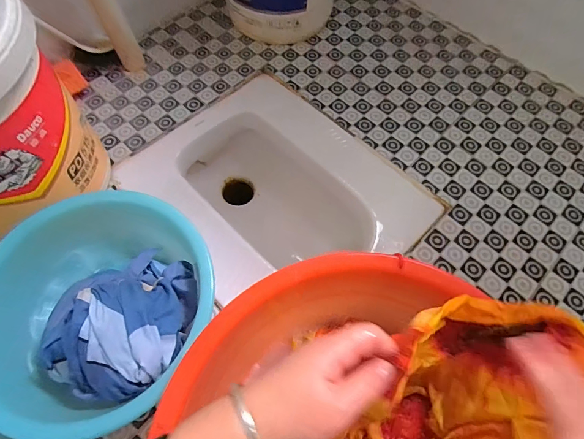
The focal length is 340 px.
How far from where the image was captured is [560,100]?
73.1 centimetres

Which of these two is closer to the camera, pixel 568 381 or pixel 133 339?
pixel 568 381

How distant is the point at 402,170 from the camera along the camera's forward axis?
25.99 inches

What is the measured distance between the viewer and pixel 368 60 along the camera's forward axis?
0.794 m

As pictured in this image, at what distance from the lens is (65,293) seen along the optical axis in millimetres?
530

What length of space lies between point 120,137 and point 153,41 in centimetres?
28.8

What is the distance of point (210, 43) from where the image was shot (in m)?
0.819

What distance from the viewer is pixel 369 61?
0.789 m

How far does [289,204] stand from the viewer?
2.465 ft

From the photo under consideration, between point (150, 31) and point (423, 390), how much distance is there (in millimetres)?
920

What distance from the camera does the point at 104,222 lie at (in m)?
0.541

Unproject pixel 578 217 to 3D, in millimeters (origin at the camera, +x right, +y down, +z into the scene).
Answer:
(510, -4, 609)

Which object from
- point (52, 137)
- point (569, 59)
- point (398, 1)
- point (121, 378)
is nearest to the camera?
point (121, 378)

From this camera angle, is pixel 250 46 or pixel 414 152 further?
pixel 250 46

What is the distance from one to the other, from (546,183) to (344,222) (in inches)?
15.05

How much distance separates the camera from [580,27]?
2.244ft

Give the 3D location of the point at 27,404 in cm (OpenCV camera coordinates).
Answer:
(-34.0, 23.8, 44.0)

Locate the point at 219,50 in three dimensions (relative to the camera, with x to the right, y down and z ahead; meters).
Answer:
(-0.172, -0.400, 0.810)

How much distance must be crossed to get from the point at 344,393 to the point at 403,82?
0.710m

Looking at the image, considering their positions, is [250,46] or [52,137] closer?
[52,137]

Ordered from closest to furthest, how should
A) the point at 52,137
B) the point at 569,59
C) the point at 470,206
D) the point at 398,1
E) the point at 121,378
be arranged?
the point at 121,378
the point at 52,137
the point at 470,206
the point at 569,59
the point at 398,1

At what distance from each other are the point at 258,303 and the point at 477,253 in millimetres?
401

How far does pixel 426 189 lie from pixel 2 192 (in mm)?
667
